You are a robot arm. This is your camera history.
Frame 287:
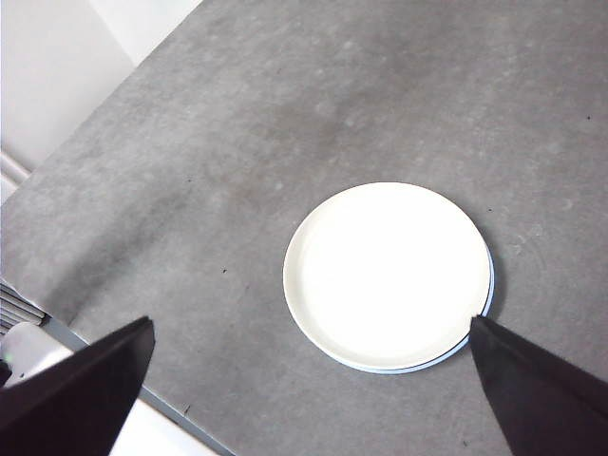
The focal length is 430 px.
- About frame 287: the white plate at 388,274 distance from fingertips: 33.6 centimetres
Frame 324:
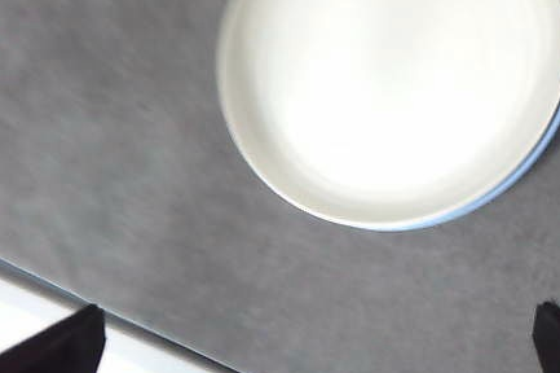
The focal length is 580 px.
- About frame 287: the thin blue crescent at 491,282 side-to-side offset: right by 16.9 centimetres
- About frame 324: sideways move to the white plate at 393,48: right by 4.5 centimetres
